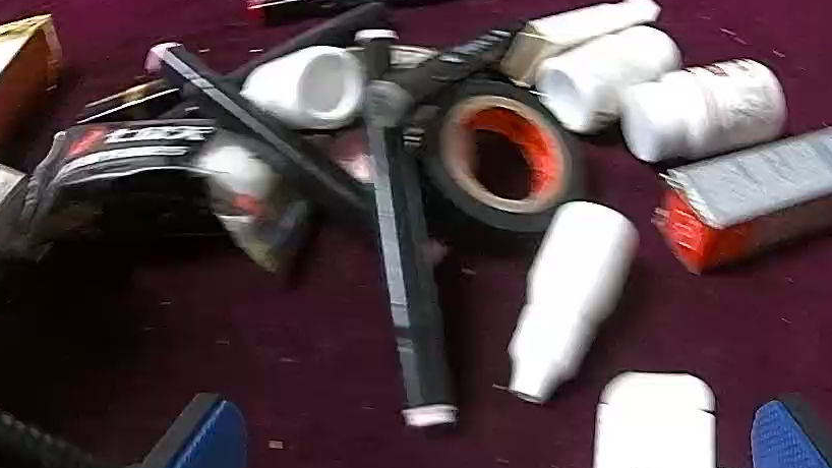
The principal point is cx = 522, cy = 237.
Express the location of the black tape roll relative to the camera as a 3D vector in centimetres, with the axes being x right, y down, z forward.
[0.3, -2.4, 25.3]
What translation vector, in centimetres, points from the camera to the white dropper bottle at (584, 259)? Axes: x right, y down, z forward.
[2.9, 1.2, 20.1]
